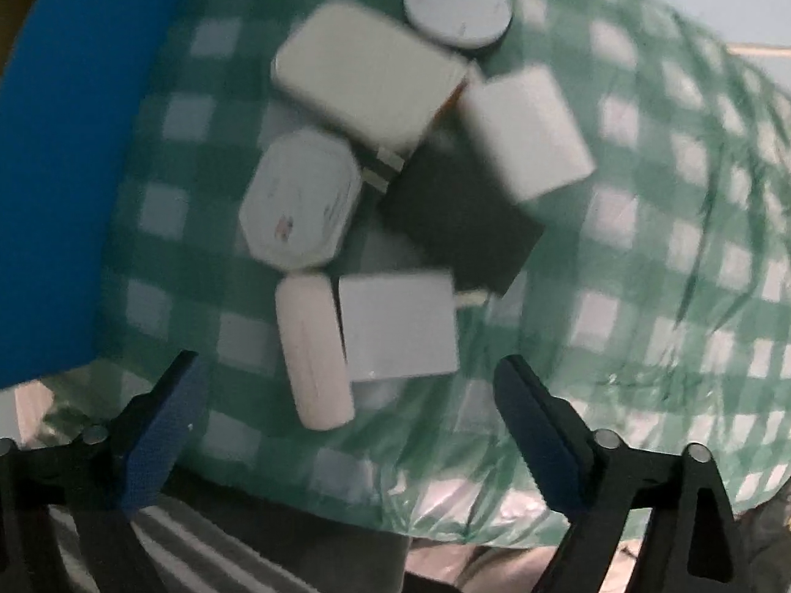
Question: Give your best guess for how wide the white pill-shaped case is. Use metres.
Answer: Roughly 0.026 meters

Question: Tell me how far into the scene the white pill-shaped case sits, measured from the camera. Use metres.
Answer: Roughly 0.159 meters

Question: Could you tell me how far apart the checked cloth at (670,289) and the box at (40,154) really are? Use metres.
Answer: Roughly 0.356 meters

